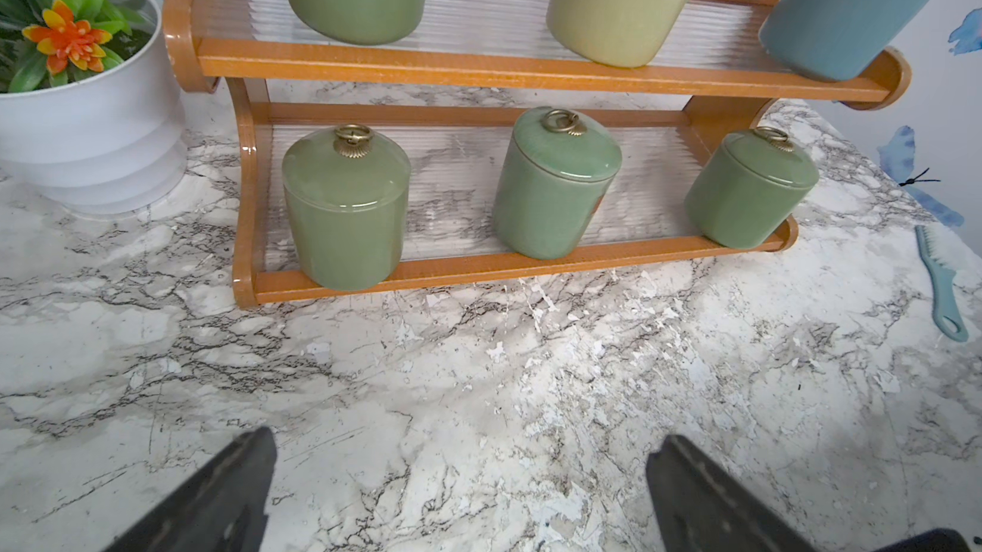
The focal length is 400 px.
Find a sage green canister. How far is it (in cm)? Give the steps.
Pixel: (566, 159)
Endpoints: (537, 258), (576, 112)
Apparent span = √((576 - 537)² + (258 - 112)²) = 151 px
Physical span ≈ 10.5 cm
Distance from the camera = focal length · physical span / apparent span = 400 · 10.5 / 151 = 27.8 cm
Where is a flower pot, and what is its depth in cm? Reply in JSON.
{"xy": [89, 139], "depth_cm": 23.5}
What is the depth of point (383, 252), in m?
0.256
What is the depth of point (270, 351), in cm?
26.6
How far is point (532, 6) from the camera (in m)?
0.283
